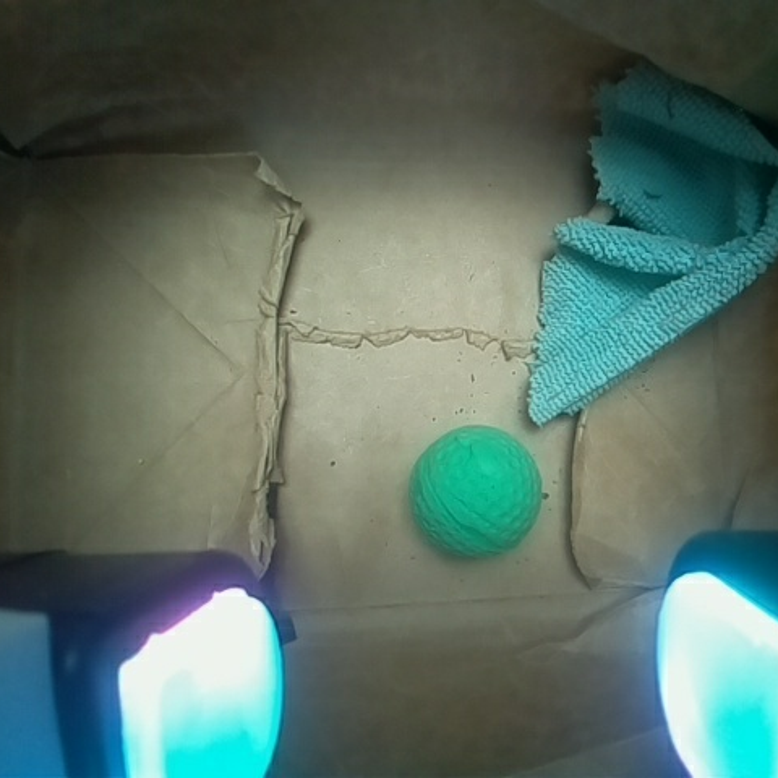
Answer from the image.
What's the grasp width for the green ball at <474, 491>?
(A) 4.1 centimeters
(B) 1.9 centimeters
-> (A)
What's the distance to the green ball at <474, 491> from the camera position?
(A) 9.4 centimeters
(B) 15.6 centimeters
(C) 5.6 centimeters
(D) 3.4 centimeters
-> (B)
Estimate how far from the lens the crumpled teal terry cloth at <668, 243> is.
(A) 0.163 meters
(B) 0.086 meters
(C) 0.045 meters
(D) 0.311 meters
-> (A)
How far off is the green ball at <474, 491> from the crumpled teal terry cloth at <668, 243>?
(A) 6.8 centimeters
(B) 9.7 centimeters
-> (B)
